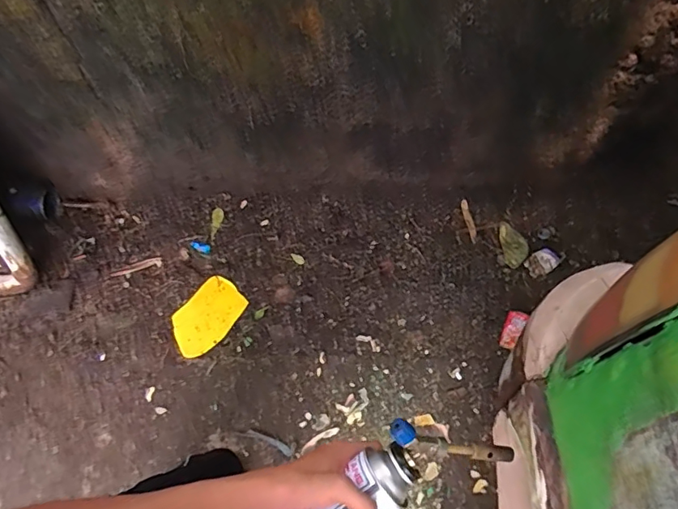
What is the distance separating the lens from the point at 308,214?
151.5cm

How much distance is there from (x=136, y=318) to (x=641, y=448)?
4.236ft

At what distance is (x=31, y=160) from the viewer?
1333mm

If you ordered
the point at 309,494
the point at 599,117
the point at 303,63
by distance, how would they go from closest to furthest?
the point at 309,494 → the point at 303,63 → the point at 599,117

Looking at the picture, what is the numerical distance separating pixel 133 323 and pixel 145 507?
1.045 meters

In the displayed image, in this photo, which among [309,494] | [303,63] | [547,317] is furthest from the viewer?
[303,63]

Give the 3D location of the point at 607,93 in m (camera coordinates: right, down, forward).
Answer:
(0.642, -0.384, 1.243)

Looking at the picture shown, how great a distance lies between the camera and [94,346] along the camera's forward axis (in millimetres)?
1367

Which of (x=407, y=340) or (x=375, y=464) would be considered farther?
(x=407, y=340)

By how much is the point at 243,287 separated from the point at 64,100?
2.040 ft

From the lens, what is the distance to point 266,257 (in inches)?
58.25

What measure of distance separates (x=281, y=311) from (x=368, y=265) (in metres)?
0.275

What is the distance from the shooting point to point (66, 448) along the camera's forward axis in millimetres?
1250

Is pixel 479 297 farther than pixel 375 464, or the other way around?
pixel 479 297

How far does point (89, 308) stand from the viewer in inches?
55.54

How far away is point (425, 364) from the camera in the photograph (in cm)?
135.4

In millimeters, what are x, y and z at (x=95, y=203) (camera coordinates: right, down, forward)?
(-701, -146, 1504)

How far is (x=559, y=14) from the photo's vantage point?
105.6 centimetres

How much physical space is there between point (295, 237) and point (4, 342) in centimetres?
80.7

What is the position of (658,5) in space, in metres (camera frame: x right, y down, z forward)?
(0.641, -0.499, 1.043)

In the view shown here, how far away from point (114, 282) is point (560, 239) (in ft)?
4.157

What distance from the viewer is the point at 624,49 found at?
44.61 inches

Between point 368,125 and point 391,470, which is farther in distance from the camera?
point 368,125
